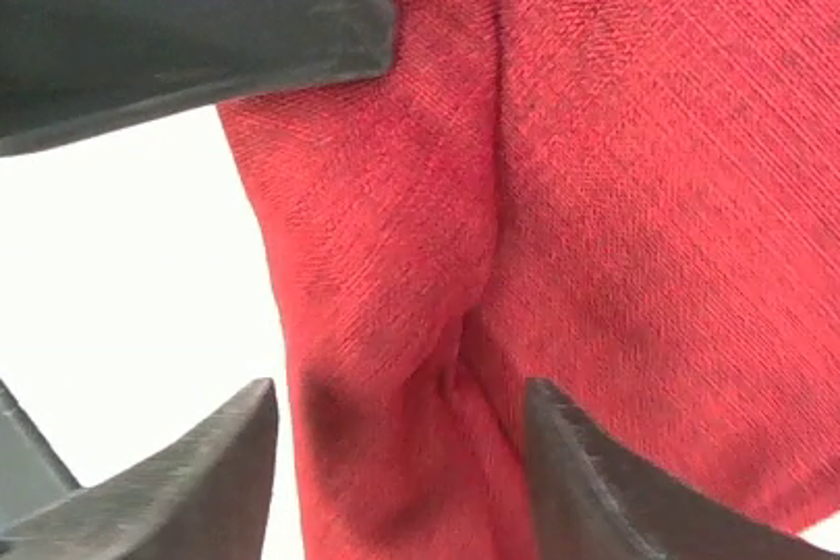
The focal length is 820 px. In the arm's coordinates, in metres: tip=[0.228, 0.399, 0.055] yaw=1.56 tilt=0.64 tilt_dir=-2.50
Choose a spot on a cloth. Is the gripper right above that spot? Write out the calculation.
Cloth: pixel (720, 152)
Where the gripper would land: (448, 349)
Gap right in the image: about 0.048 m
Gap up in the image: about 0.043 m
Image right, in the arm's axes = (cos(yaw), sin(yaw)) = (cos(1.56), sin(1.56)) = (0.011, 1.000)
Image up, in the arm's axes = (-sin(yaw), cos(yaw)) = (-1.000, 0.011)
Move = gap right * image right + gap up * image up = 0.048 * (0.011, 1.000) + 0.043 * (-1.000, 0.011) = (-0.042, 0.048) m
Target = tip + move = (0.228, 0.399) + (-0.042, 0.048) = (0.186, 0.447) m
Distance to move = sqrt((-0.042)^2 + 0.048^2) = 0.064 m
Lined up (within 0.02 m)? 0.064 >= 0.02, so no
